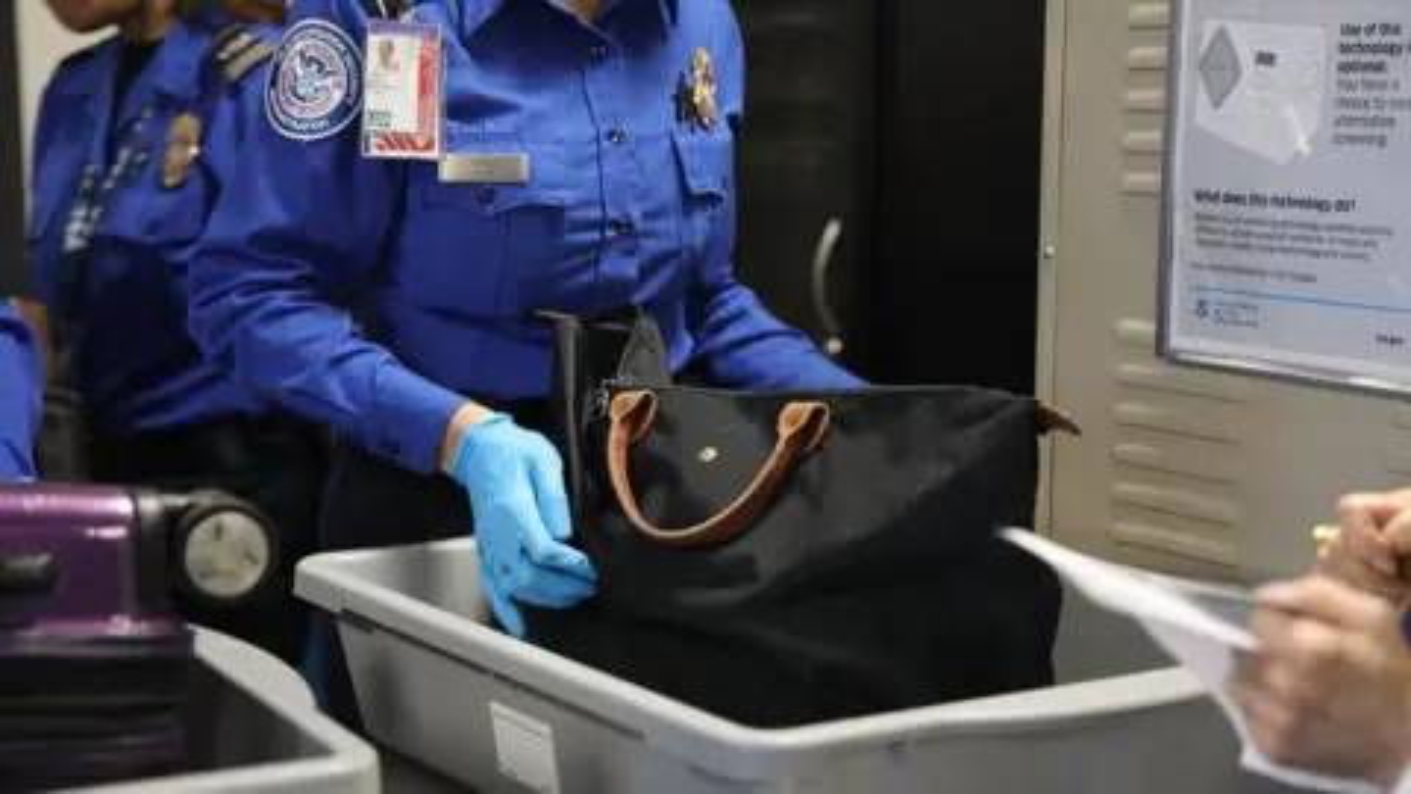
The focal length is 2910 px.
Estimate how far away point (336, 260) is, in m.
2.323
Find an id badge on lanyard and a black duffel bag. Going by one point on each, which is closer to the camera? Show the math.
Id badge on lanyard: at (404, 92), depth ~ 225.0 cm
Black duffel bag: at (798, 536), depth ~ 190.2 cm
Comparison: 190.2 < 225.0
Closer to the camera: black duffel bag
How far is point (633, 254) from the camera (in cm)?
234.6
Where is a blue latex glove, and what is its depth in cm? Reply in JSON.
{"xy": [521, 519], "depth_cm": 208.9}
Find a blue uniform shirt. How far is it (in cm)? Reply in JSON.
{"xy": [136, 227], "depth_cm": 291.3}
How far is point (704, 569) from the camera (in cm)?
193.5
